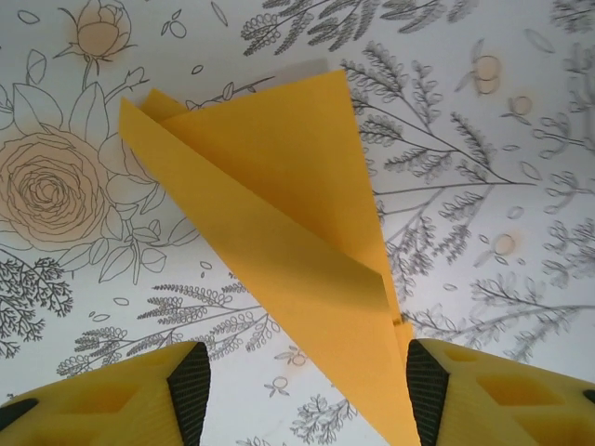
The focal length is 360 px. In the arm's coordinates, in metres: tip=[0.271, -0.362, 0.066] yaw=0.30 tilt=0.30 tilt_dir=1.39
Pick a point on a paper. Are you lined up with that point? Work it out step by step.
Paper: pixel (251, 209)
Spot straight below the gripper: (292, 303)
Error right in the image ≈ -0.013 m
Error up in the image ≈ 0.035 m
Image right, in the arm's axes = (cos(yaw), sin(yaw)) = (cos(0.30), sin(0.30)) = (0.955, 0.296)
Image up, in the arm's axes = (-sin(yaw), cos(yaw)) = (-0.296, 0.955)
Move = error right × image right + error up × image up = -0.013 × (0.955, 0.296) + 0.035 × (-0.296, 0.955) = (-0.023, 0.030) m
Goal = tip + move = (0.271, -0.362) + (-0.023, 0.030) = (0.248, -0.332) m
Distance to move = √((-0.023)² + 0.030²) = 0.038 m
Lined up (within 0.02 m)? 0.038 ≥ 0.02, so no
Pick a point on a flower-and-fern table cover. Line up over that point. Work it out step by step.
Flower-and-fern table cover: pixel (474, 90)
Spot straight below the gripper: (292, 303)
Error right in the image ≈ 0.071 m
Error up in the image ≈ 0.074 m
Image right, in the arm's axes = (cos(yaw), sin(yaw)) = (cos(0.30), sin(0.30)) = (0.955, 0.296)
Image up, in the arm's axes = (-sin(yaw), cos(yaw)) = (-0.296, 0.955)
Move = error right × image right + error up × image up = 0.071 × (0.955, 0.296) + 0.074 × (-0.296, 0.955) = (0.046, 0.092) m
Goal = tip + move = (0.271, -0.362) + (0.046, 0.092) = (0.317, -0.270) m
Distance to move = √(0.046² + 0.092²) = 0.103 m
Lined up already (within 0.02 m)? 0.103 ≥ 0.02, so no
